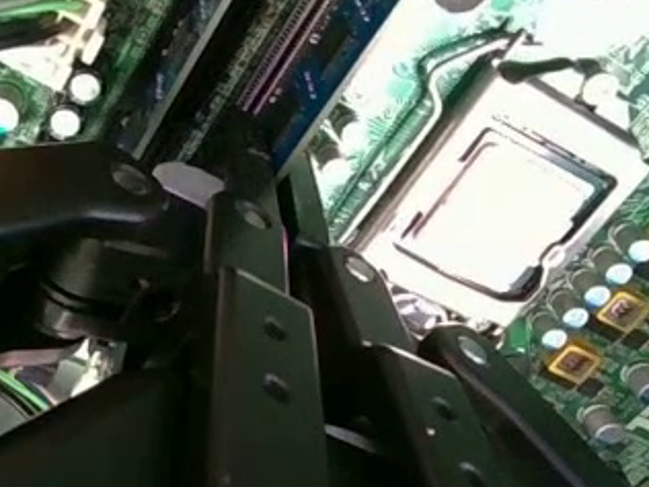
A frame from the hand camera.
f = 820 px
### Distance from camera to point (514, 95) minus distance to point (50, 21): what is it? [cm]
Along the optical axis, point (514, 95) is offset behind point (50, 21) by 4.8 cm.

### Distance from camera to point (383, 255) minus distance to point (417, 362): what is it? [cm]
Along the optical axis, point (383, 255) is offset behind point (417, 362) by 8.2 cm.

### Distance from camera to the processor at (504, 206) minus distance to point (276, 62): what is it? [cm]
Along the optical axis, the processor at (504, 206) is offset behind point (276, 62) by 3.4 cm.

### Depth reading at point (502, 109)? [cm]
The depth of point (502, 109) is 17.7 cm.

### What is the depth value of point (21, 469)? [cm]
The photo places point (21, 469) at a depth of 6.9 cm.

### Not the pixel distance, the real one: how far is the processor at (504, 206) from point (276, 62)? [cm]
The distance separating the processor at (504, 206) and point (276, 62) is roughly 6.5 cm.

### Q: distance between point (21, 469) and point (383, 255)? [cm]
Point (383, 255) lies at a distance from point (21, 469) of about 13.0 cm.

